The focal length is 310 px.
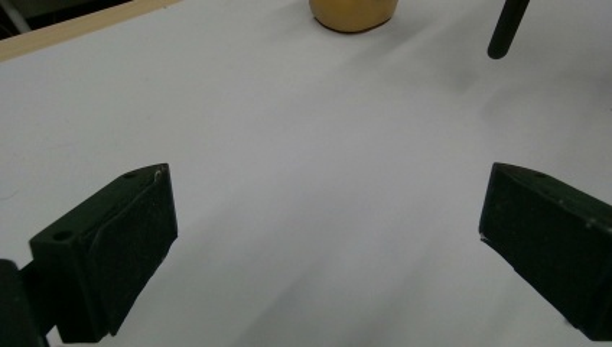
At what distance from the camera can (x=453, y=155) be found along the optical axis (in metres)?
0.183

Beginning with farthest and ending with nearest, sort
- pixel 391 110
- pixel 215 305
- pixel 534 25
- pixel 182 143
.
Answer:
pixel 534 25
pixel 391 110
pixel 182 143
pixel 215 305

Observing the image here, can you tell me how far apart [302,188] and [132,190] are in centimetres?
10.0

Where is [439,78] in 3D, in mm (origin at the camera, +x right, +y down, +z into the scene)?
(103, -71, 236)

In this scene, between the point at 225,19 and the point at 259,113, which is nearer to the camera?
the point at 259,113

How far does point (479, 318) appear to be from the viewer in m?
0.124

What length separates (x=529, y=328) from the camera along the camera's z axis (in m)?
0.121

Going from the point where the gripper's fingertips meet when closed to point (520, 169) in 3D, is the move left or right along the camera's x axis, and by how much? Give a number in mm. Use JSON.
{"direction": "right", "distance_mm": 48}

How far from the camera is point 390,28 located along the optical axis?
29.0cm

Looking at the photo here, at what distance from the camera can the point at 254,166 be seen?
177 mm

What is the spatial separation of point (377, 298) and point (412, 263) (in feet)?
0.077

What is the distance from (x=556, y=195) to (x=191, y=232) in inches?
5.46

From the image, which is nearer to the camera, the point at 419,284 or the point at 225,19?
the point at 419,284

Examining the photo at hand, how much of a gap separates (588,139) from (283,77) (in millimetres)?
204

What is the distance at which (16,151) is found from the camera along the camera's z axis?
18.4cm

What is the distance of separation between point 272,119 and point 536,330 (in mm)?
169

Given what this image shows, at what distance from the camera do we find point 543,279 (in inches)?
2.92

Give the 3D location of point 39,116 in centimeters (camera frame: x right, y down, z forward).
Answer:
(-17.6, -3.7, 20.6)

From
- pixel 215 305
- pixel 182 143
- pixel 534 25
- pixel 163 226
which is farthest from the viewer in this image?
pixel 534 25

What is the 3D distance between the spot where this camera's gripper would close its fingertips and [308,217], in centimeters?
4.6

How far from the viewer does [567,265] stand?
0.222 ft

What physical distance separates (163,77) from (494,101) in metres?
0.242

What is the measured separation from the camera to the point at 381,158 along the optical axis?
18.2cm

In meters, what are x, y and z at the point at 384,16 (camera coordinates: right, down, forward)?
(0.072, -0.140, 0.280)

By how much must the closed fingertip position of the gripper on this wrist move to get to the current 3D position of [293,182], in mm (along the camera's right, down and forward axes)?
(-16, -1, 57)

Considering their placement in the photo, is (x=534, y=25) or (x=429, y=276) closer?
(x=429, y=276)

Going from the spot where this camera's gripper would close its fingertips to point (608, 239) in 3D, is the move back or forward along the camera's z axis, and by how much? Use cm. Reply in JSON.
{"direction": "back", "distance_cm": 5.3}
